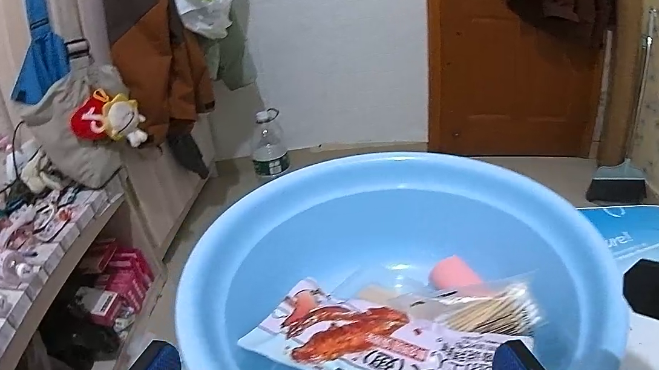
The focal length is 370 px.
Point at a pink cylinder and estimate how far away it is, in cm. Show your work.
Pixel: (452, 276)
Opposite edges: (429, 276), (473, 270)
Span in the image = √((473 - 429)² + (276 - 270)²) = 44 px
Actual span ≈ 3.4 cm
Distance from the camera = focal length × actual span / span in the image = 370 × 3.4 / 44 = 28.6 cm
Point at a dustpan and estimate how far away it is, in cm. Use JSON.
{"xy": [616, 182], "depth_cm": 121.4}
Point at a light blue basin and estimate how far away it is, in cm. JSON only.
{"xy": [337, 237], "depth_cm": 29.7}
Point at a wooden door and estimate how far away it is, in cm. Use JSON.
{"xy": [500, 10], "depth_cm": 122.4}
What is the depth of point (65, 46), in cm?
61.9
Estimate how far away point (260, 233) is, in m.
0.26
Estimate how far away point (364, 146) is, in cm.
163.6
